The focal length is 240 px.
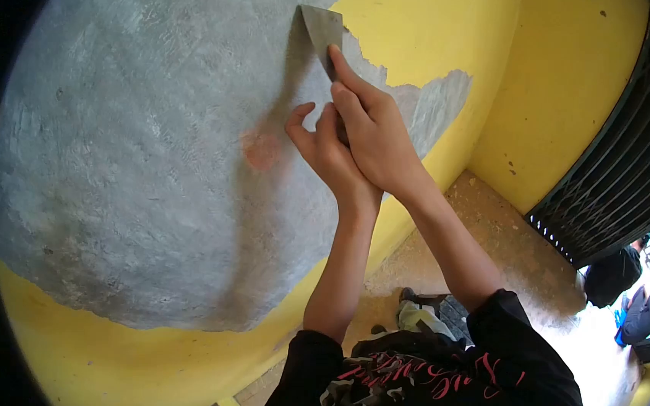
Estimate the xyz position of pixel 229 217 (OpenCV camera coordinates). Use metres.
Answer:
(-0.131, 0.020, 0.303)

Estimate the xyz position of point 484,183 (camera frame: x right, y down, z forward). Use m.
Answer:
(1.288, -0.158, 1.578)

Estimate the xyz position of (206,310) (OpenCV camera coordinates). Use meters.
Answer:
(-0.243, 0.213, 0.392)

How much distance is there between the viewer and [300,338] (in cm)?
31.6

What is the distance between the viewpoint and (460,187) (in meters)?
1.631

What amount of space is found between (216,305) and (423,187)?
0.440 meters

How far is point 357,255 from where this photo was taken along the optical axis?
0.838ft

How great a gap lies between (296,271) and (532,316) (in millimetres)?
1776

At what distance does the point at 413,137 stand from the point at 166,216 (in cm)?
58.2

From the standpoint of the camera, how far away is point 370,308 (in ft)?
4.651

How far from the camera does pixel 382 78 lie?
0.336 m

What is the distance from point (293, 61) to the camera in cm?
21.8

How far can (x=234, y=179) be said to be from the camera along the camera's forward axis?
27.2 centimetres

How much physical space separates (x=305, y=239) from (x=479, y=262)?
0.354m

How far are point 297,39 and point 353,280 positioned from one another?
0.284 meters

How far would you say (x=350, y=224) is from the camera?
0.235m

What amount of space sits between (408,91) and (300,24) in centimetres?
29.9

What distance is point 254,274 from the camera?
17.42 inches
